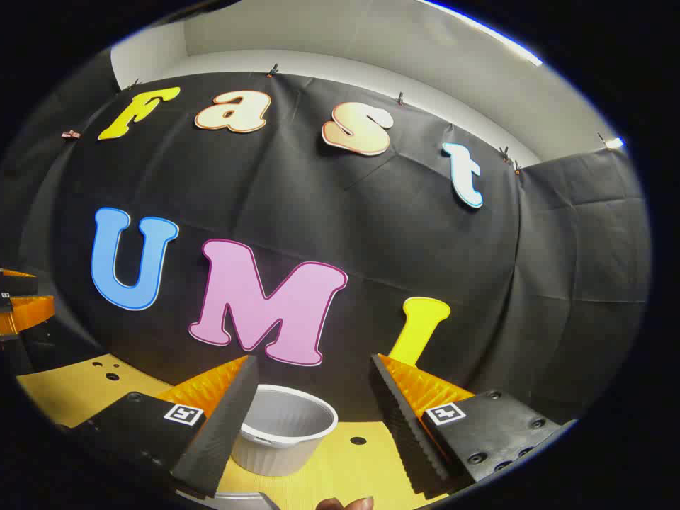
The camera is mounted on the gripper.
How far does the surface at (432,302) sit from the surface at (372,338)?
A. 10.0 cm
B. 19.6 cm
C. 38.2 cm
Answer:
B
Camera distance of the surface at (414,275)?
A. 56.5 cm
B. 37.7 cm
Answer:
A
Estimate how far from the lens the surface at (389,188) is.
A. 55.7 cm
B. 108.5 cm
Answer:
A
Estimate how far from the lens the surface at (432,302) is.
A. 100.9 cm
B. 177.2 cm
C. 32.7 cm
D. 57.4 cm
Answer:
D
Now determine: the surface at (408,131) or the surface at (151,311), which is farther from the camera?
A. the surface at (151,311)
B. the surface at (408,131)
Answer:
B
How far back from the lens is the surface at (372,338)?
A. 82.3 cm
B. 54.0 cm
Answer:
B
